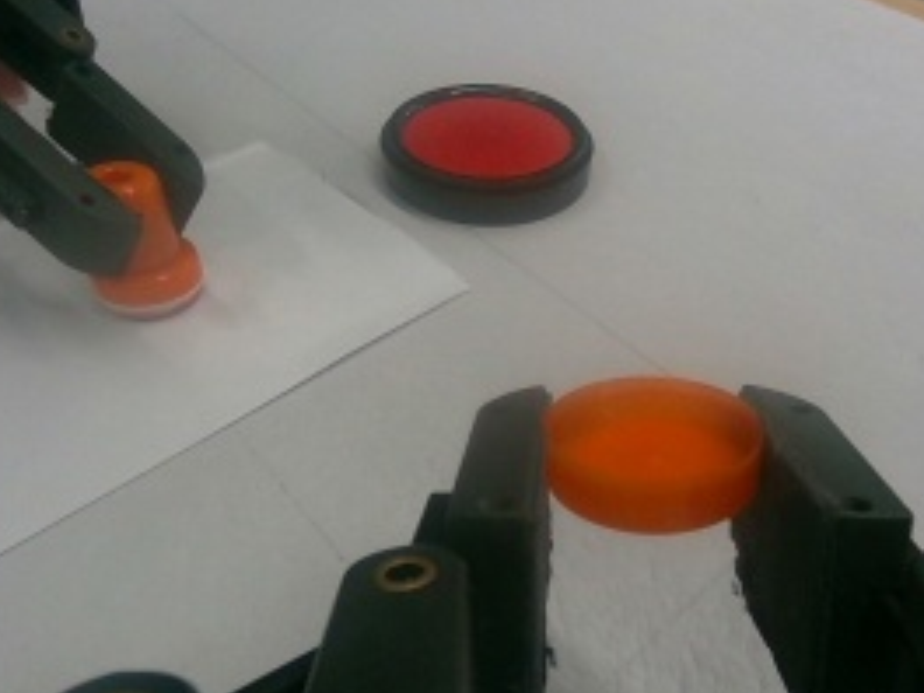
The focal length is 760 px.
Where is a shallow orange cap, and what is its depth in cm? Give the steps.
Position in the image: (159, 285)
Endpoints: (145, 165), (149, 315)
Size in the image = sqrt((149 - 145)^2 + (315 - 165)^2) = 150 px
True size: about 3.6 cm
Depth = focal length * true size / size in the image = 760 * 3.6 / 150 = 18.2 cm
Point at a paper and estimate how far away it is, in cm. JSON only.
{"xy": [19, 400], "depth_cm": 17.4}
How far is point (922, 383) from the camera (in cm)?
20.2
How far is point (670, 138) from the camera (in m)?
0.28
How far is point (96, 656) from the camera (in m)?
0.14
